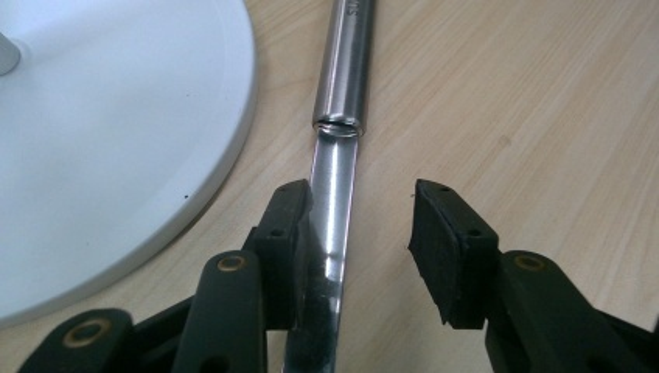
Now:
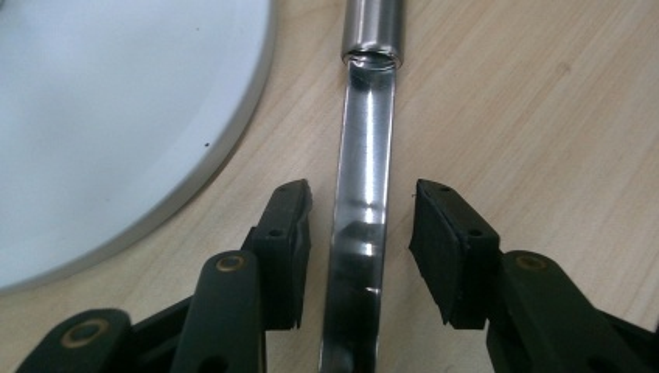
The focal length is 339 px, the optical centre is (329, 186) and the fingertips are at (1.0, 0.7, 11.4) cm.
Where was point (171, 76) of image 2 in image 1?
[160, 134]
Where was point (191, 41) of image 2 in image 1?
[181, 105]
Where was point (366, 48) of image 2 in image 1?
[333, 119]
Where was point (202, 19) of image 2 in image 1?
[192, 87]
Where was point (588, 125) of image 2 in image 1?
[527, 190]
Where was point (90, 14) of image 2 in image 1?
[93, 79]
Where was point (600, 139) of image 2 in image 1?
[537, 202]
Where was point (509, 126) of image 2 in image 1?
[458, 189]
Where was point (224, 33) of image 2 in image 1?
[211, 99]
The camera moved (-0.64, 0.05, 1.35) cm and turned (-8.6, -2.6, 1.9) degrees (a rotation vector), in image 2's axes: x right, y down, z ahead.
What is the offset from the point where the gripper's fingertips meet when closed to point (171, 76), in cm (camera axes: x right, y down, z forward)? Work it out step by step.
Same point in image 1: (160, 134)
Lens distortion: small
Without the rotation = (160, 134) rotated by (8.6, 2.6, -1.9) degrees = (171, 88)
Disparity in y = 88 − 76 = 12 px
Pixels from centre = 88 − 186 = -98 px
Depth = (focal length × move down − pixels from centre × move ahead) / disparity = (339 × 0.05 − (-98) × 1.35) / 12 = (16.95 − (-132.3)) / 12 = 149.25 / 12 = 12.4 cm
Right of the camera = (x − centre x) × depth / focal length = (171 − 329) × 12.4 / 339 = -5.8 cm
Down from the camera = (y − centre y) × depth / focal length = (76 − 186) × 12.4 / 339 = -4.0 cm
Offset = (right, down, depth) − fingertips = (-5.8, -4.0, 12.4) − (1.0, 0.7, 11.4) = (-6.8, -4.7, 1.0) cm
Would closing now pinch that exact spot? no
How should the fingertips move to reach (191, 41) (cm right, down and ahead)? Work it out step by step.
Same point in image 1: (181, 105)
Lens distortion: small
Without the rotation = (181, 105) rotated by (8.6, 2.6, -1.9) degrees = (189, 56)
Disparity in y = 56 − 41 = 15 px
Pixels from centre = 56 − 186 = -130 px
Depth = (focal length × move down − pixels from centre × move ahead) / disparity = (339 × 0.05 − (-130) × 1.35) / 15 = (16.95 − (-175.5)) / 15 = 192.45 / 15 = 12.8 cm
Right of the camera = (x − centre x) × depth / focal length = (191 − 329) × 12.8 / 339 = -5.2 cm
Down from the camera = (y − centre y) × depth / focal length = (41 − 186) × 12.8 / 339 = -5.5 cm
Offset = (right, down, depth) − fingertips = (-5.2, -5.5, 12.8) − (1.0, 0.7, 11.4) = (-6.2, -6.2, 1.4) cm
Would closing now pinch that exact spot? no
